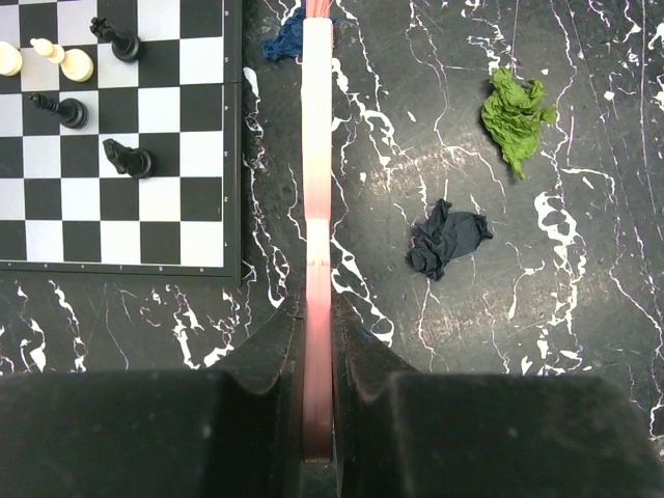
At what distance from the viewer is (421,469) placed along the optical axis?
34mm

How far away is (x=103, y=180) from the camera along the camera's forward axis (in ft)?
1.090

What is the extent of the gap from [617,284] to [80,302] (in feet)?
1.466

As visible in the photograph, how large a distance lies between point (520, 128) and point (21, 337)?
46.8 cm

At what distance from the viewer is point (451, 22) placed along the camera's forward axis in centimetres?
30.8

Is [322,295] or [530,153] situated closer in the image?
[322,295]

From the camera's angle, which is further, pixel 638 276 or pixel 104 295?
pixel 104 295

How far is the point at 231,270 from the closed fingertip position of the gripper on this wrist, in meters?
0.187

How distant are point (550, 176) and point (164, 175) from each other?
30.0 cm

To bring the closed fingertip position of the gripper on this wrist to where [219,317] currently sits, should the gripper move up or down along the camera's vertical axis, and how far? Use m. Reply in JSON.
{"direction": "down", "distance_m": 0.038}

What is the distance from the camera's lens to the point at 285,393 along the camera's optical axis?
2.91 inches

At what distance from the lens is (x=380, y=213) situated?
324 millimetres

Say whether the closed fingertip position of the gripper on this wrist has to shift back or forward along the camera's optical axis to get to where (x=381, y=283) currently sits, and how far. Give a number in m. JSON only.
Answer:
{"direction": "forward", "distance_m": 0.177}

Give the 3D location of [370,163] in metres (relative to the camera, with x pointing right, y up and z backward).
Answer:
(0.037, 0.071, -0.323)

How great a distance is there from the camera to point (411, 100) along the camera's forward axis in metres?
0.316

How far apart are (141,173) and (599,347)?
14.87 inches

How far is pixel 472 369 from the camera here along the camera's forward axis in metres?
0.320

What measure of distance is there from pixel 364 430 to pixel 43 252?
1.253 feet

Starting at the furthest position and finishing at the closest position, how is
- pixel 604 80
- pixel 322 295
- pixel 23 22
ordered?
1. pixel 23 22
2. pixel 604 80
3. pixel 322 295

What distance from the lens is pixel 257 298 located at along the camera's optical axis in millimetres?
342

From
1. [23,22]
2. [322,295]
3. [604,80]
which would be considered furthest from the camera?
[23,22]

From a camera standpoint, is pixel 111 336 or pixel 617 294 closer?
pixel 617 294

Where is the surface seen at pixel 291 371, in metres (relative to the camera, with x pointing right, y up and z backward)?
(-0.007, -0.024, -0.081)

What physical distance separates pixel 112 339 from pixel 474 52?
1.269 feet

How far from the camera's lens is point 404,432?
0.130 feet

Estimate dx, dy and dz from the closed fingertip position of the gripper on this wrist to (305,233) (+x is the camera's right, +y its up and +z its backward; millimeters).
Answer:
(-14, 33, -186)

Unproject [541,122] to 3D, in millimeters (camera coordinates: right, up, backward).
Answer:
(163, 98, -303)
